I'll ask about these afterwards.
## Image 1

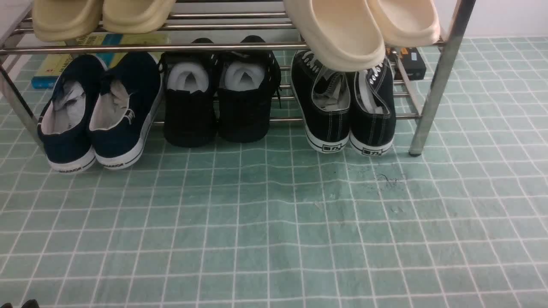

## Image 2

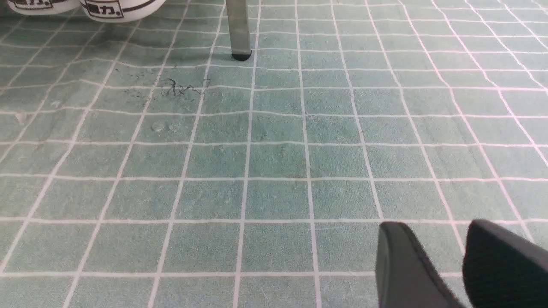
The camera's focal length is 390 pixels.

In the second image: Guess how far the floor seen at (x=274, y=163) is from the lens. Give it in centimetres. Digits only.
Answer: 31.0
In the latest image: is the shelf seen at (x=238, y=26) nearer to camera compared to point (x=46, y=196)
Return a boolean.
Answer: false
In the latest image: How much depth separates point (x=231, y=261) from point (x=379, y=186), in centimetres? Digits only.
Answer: 4.7
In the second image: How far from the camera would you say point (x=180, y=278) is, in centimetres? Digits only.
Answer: 23.7
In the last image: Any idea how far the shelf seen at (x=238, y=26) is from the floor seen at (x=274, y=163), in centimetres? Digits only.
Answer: 16.6
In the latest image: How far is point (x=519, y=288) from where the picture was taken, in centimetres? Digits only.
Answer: 9.5
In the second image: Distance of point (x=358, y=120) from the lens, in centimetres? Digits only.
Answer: 35.1
